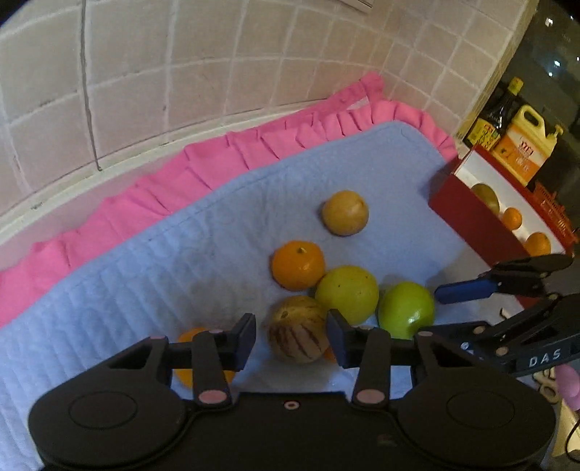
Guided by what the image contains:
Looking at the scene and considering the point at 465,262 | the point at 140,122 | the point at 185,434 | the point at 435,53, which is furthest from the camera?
the point at 435,53

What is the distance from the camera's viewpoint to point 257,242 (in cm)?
22.9

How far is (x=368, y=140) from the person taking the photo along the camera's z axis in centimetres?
40.0

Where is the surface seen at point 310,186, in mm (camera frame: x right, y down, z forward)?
(24, -71, 292)

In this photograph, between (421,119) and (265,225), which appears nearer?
(265,225)

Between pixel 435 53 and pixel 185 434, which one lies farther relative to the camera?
pixel 435 53

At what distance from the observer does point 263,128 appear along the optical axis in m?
0.32

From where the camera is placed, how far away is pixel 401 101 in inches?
17.81

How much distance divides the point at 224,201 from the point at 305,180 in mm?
99

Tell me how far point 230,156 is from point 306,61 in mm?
180

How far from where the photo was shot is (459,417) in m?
0.04

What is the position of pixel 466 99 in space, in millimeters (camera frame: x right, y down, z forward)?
(325, -277, 358)

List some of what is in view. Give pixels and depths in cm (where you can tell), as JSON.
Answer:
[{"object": "blue quilted mat", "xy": [126, 283], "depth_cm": 17.4}, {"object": "yellow oil jug", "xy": [525, 145]}, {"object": "pink ruffled cloth", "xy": [224, 159], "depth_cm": 26.9}, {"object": "tiled wall", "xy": [181, 73], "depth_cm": 19.9}, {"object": "red box", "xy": [471, 214], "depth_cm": 30.1}, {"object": "dark sauce bottle", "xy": [496, 116], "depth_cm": 48.5}]

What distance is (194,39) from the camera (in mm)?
178

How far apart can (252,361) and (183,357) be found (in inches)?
3.48

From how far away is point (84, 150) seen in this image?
0.586ft

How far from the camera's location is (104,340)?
0.14 metres

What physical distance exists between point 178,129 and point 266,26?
14.9 centimetres
